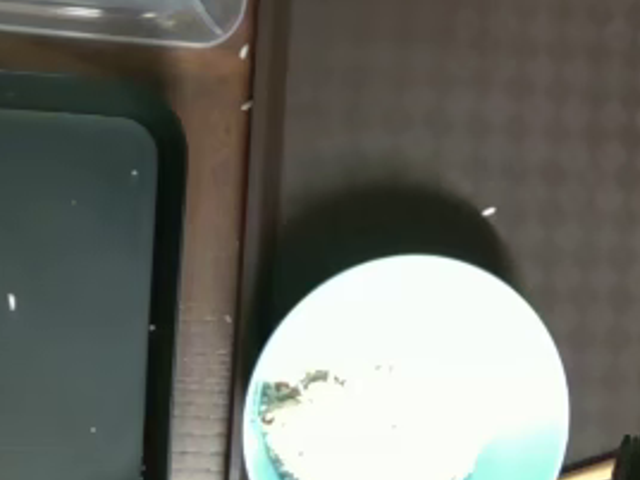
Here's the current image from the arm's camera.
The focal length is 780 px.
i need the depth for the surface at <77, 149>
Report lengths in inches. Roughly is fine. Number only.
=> 12
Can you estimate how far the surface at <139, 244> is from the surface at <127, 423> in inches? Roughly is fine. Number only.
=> 3
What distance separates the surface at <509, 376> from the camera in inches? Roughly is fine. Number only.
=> 12
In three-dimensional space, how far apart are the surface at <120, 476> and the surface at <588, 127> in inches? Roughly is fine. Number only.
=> 10
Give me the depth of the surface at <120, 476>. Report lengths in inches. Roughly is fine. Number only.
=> 12
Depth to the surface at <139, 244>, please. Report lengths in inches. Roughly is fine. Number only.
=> 12
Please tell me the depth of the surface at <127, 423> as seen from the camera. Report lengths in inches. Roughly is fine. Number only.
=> 12
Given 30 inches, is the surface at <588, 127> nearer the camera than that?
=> Yes.
